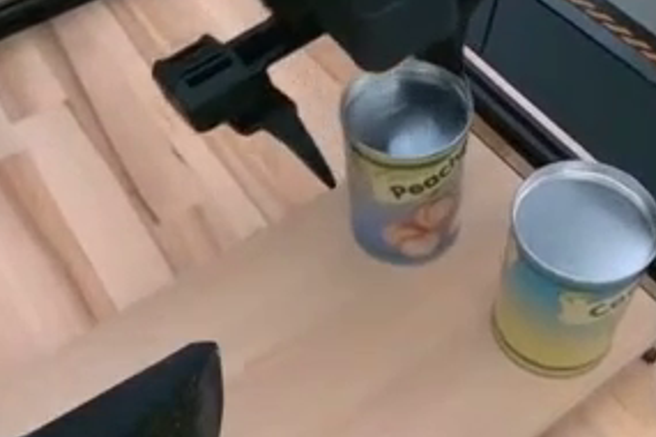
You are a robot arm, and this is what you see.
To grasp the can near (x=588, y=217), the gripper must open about 5.9 centimetres.
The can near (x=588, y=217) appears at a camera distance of 34.4 centimetres.
